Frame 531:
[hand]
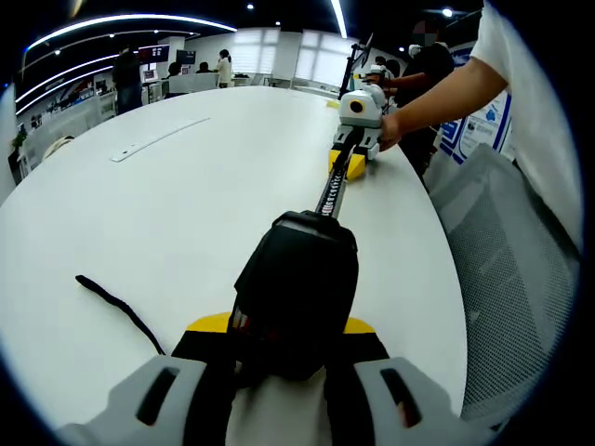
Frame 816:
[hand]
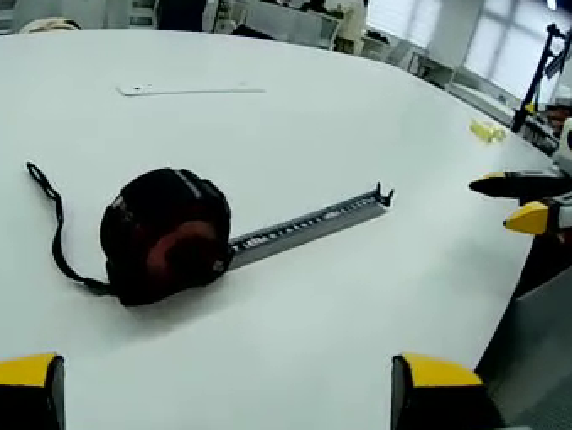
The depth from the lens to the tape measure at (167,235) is 0.195 m.
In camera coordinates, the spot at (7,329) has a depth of 0.164 m.
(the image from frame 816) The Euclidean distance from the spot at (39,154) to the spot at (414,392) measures 0.393 m.
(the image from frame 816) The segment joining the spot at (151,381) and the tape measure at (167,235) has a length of 0.089 m.
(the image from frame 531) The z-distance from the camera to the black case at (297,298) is 0.065 m.
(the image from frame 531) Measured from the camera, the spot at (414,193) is 0.325 m away.
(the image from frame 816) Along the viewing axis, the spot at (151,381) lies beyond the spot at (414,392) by 0.097 m.
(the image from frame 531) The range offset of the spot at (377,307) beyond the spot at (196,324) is 0.061 m.
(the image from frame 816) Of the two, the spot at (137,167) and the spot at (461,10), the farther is the spot at (461,10).
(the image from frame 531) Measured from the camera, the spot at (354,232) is 0.210 m away.
